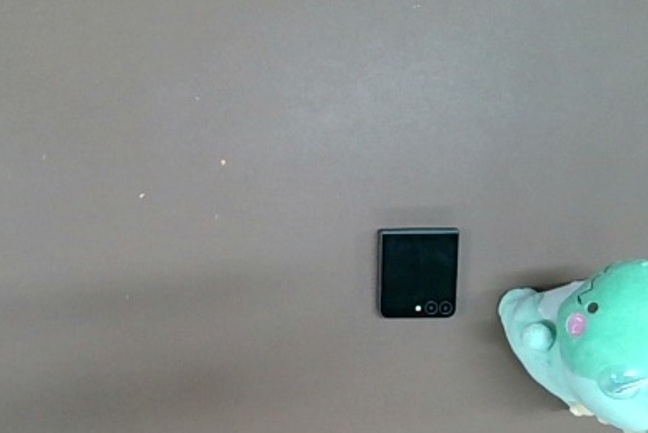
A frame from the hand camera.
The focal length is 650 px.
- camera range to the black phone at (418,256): 59.7 cm.
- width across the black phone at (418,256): 7.1 cm.
